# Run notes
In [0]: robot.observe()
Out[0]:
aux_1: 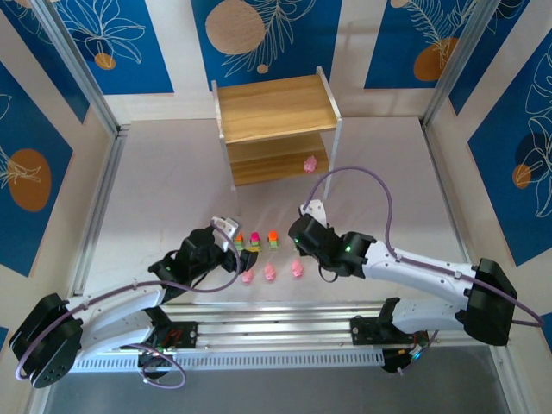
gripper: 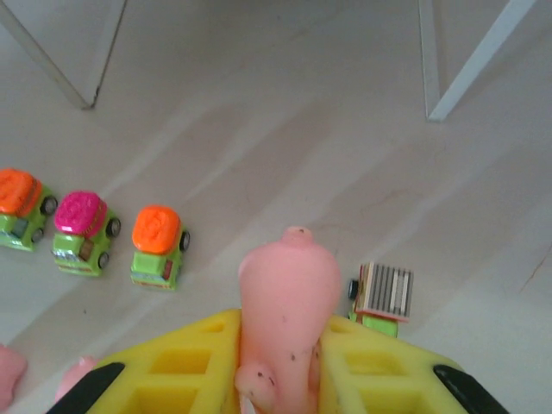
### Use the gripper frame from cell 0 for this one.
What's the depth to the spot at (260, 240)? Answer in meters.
0.238 m

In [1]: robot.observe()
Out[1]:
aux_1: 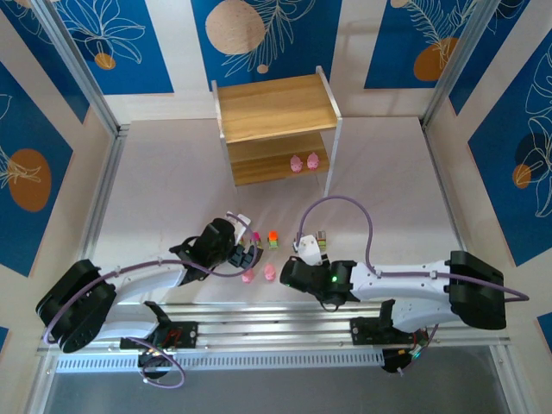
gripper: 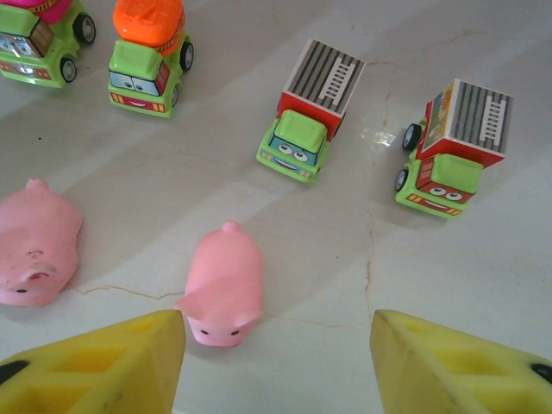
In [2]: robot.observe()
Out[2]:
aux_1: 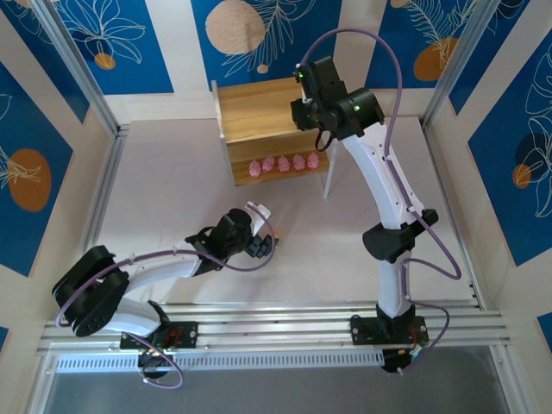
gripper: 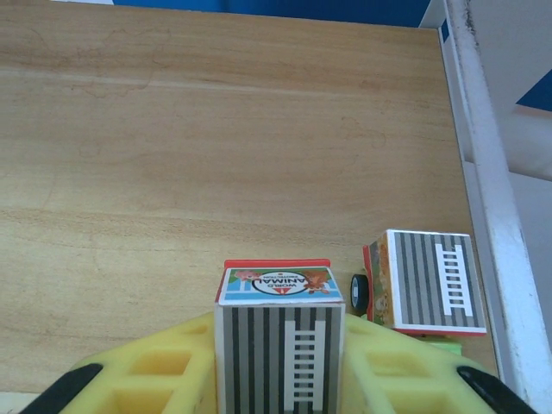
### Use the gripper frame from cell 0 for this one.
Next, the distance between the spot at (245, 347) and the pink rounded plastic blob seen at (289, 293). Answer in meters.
0.016 m

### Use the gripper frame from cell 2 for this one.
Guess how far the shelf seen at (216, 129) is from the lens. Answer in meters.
0.155 m

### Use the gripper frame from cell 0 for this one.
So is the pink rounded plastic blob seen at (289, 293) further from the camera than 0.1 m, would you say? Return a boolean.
false

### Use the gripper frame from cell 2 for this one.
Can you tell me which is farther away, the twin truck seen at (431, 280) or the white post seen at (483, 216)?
the white post

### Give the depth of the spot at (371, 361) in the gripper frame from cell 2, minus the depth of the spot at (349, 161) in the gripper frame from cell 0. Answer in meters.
-0.186 m

